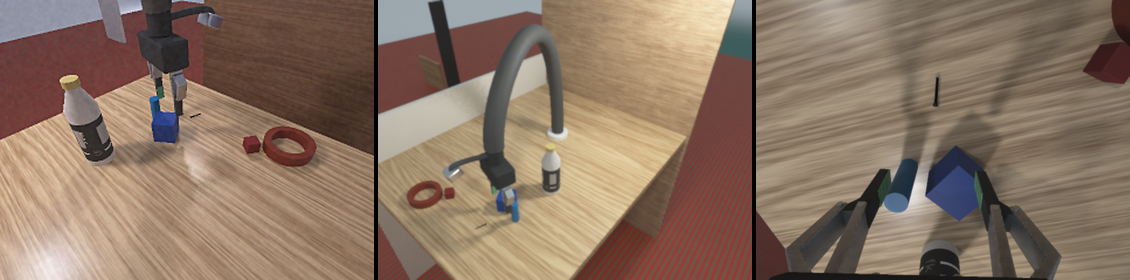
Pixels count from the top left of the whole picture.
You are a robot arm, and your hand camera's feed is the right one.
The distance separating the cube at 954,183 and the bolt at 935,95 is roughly 10 cm.
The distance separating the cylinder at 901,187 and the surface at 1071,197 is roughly 24 cm.
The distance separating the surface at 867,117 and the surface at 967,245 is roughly 25 cm.
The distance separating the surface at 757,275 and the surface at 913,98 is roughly 218 cm.
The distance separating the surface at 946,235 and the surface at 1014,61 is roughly 27 cm.
